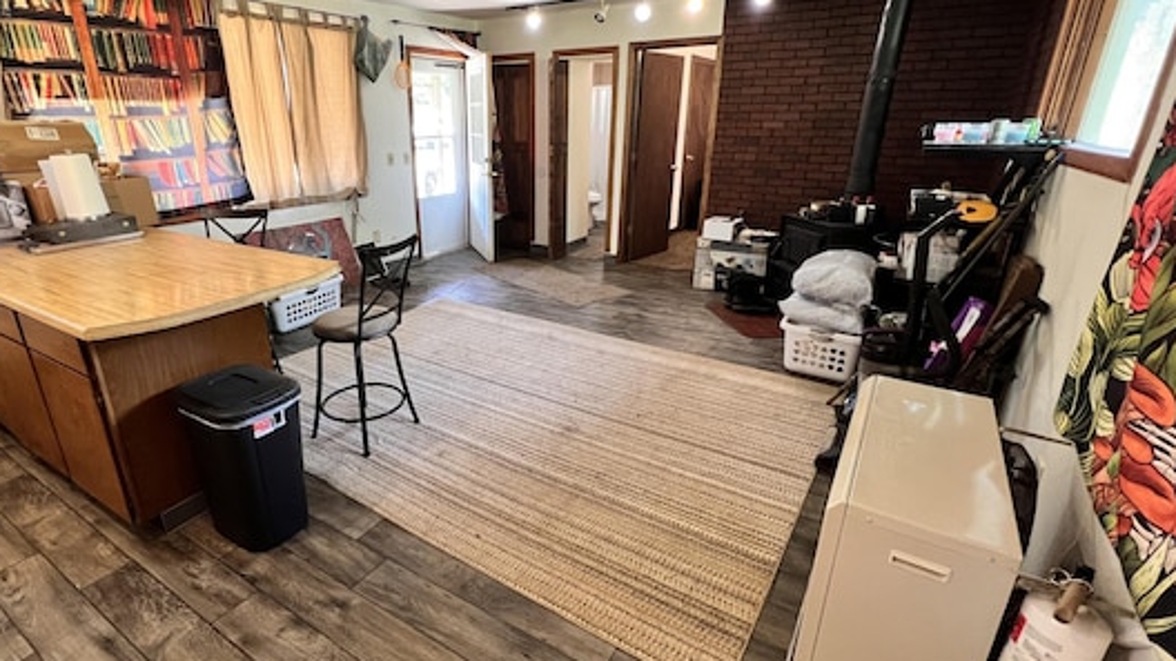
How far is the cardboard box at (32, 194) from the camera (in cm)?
284.4
